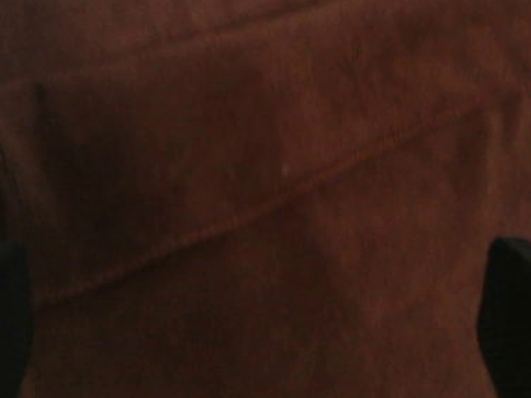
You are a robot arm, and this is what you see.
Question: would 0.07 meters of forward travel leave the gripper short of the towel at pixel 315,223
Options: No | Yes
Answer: Yes

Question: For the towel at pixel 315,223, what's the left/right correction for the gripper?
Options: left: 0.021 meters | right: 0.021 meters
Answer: right: 0.021 meters

